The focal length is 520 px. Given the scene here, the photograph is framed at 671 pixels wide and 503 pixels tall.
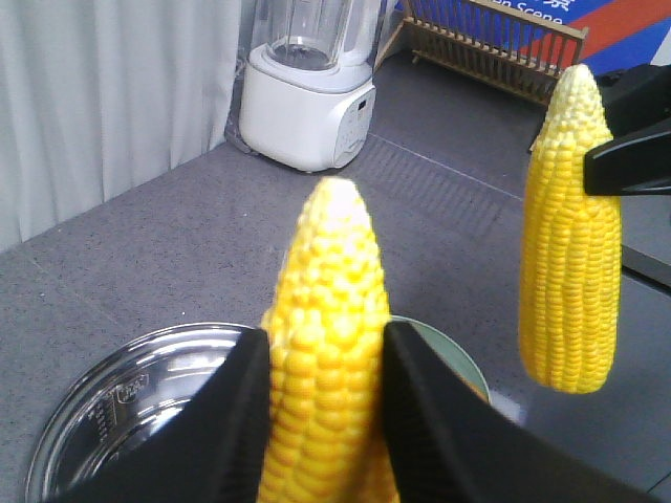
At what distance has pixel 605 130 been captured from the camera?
0.851ft

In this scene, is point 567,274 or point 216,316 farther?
point 216,316

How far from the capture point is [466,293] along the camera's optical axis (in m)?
0.753

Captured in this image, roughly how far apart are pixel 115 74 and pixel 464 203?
2.015 ft

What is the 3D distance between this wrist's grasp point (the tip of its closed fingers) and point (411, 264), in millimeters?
679

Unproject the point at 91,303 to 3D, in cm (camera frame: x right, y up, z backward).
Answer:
(-28.3, -9.0, -62.3)

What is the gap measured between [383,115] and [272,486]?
1.096 meters

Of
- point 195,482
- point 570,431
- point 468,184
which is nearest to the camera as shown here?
point 195,482

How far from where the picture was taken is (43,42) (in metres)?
0.561

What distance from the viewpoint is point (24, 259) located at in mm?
654

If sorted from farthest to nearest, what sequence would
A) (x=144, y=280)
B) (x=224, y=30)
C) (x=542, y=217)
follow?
(x=224, y=30), (x=144, y=280), (x=542, y=217)

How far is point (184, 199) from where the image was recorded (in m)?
0.806

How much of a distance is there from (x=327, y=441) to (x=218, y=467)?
48 millimetres

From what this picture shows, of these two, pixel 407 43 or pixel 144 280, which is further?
pixel 407 43

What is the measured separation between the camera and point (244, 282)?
0.693 metres

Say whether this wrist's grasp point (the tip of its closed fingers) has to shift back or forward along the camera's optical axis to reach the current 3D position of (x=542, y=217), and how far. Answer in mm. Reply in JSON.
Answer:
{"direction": "forward", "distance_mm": 151}

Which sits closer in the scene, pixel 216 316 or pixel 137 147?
pixel 216 316

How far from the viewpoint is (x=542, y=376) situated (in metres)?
0.302

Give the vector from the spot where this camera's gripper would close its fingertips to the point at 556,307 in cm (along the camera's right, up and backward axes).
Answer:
(12.5, -1.3, -16.2)

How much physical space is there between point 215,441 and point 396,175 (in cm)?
92.6

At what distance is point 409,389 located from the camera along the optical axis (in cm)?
9.1

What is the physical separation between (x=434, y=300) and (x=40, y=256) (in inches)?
20.85

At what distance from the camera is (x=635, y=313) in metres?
0.680

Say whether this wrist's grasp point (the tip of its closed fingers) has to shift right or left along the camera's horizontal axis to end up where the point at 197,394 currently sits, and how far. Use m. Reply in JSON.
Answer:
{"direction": "left", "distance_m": 0.022}

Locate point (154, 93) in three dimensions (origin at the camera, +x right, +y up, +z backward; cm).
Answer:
(-25.2, 19.9, -75.9)

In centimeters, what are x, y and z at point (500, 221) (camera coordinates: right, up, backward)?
(30.7, 1.3, -90.9)

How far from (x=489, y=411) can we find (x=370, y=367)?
35 millimetres
